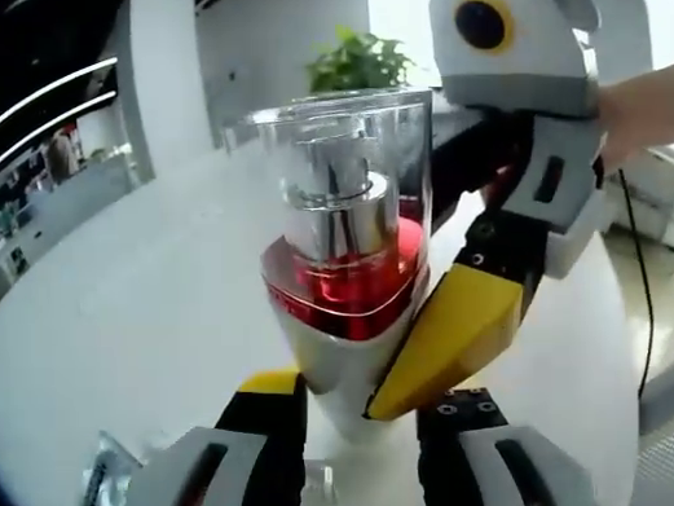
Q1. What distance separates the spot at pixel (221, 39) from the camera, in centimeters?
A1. I'd estimate 218.4 cm.

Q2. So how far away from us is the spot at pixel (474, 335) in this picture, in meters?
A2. The camera is 0.060 m from the spot at pixel (474, 335).

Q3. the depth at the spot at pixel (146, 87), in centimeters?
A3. The camera is 161.4 cm from the spot at pixel (146, 87).

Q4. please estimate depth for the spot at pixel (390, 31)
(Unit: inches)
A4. I'd say 65.0 in.

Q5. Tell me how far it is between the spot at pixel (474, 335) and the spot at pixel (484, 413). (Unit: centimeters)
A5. Approximately 3.5 cm.

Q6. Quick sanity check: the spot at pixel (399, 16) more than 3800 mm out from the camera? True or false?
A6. False

